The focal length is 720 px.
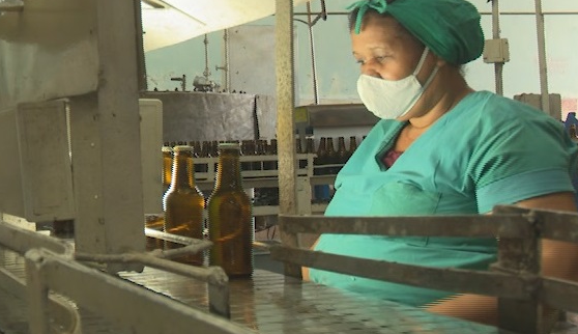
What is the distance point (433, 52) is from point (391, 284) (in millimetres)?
466

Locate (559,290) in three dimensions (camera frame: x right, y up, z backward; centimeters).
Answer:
(29, -13, -79)

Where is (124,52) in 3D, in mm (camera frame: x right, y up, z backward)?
(-206, 144, -906)

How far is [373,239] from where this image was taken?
123 cm

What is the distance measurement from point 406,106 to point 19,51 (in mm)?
738

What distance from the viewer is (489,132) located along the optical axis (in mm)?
1164

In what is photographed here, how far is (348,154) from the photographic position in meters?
4.02

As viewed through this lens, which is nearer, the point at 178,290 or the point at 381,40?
the point at 178,290

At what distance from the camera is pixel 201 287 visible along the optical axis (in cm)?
118

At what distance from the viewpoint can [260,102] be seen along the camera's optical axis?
469 cm

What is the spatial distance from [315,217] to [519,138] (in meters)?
0.34

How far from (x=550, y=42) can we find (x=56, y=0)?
656 cm

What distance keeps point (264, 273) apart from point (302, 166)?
2215 millimetres

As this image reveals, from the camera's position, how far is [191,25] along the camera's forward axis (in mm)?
2153

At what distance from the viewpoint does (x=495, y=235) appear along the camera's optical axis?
0.84m

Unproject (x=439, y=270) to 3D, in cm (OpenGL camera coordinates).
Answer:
(20, -13, -94)

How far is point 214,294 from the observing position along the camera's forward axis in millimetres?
706

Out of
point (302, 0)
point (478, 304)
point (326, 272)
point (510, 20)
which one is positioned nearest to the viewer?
point (478, 304)

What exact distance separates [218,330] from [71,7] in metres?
0.68

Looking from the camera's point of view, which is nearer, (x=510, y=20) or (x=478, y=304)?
(x=478, y=304)

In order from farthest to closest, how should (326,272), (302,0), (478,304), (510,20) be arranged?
(510,20), (302,0), (326,272), (478,304)

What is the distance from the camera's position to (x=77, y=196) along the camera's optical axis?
103 cm

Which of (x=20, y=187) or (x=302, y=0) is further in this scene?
(x=302, y=0)
